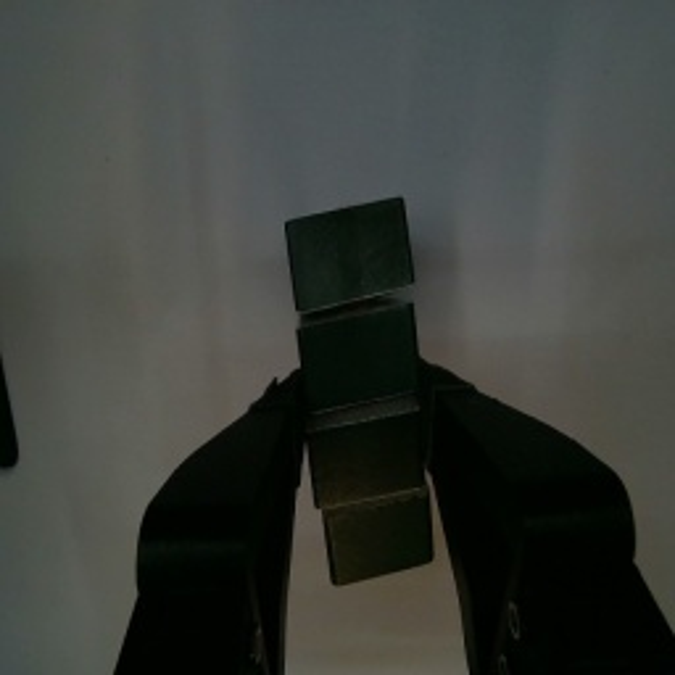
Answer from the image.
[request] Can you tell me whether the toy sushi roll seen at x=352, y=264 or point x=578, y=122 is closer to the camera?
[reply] Of the toy sushi roll seen at x=352, y=264 and point x=578, y=122, nearest the camera position is the toy sushi roll seen at x=352, y=264.
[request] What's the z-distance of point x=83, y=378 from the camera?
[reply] In this image, the depth of point x=83, y=378 is roughly 0.198 m.
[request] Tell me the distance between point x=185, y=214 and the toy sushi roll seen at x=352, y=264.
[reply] From point x=185, y=214 to the toy sushi roll seen at x=352, y=264 it is 0.098 m.
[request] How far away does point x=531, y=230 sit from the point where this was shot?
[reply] Seen from the camera, point x=531, y=230 lies at a depth of 0.167 m.
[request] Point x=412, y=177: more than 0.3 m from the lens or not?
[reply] Nope
